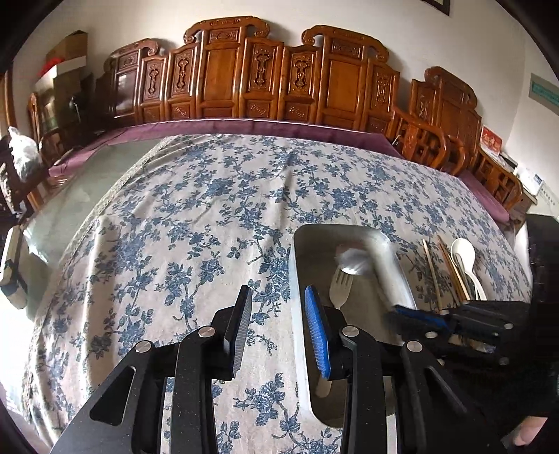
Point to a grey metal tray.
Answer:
(297, 272)

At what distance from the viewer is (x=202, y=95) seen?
0.992m

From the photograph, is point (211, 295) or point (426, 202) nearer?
point (211, 295)

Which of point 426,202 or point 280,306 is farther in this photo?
point 426,202

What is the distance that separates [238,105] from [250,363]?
1229 mm

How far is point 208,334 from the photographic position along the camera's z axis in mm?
77

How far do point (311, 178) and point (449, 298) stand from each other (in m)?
0.335

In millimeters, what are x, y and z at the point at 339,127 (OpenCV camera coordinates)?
(339, -626, 1076)

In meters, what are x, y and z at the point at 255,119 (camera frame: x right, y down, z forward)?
(-0.126, -0.632, 1.027)

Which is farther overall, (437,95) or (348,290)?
(437,95)

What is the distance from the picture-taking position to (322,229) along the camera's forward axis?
0.246 m

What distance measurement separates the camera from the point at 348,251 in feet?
0.841

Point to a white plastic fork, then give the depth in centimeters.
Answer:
(341, 285), 24.2 centimeters

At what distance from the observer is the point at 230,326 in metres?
0.085

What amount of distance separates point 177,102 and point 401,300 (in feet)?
4.625

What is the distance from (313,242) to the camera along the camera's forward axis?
254 mm

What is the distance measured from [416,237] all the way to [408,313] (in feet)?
0.787

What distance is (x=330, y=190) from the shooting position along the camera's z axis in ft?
1.296

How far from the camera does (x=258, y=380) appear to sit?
6.65 inches

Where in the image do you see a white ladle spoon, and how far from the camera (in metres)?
[463,251], 0.289 metres
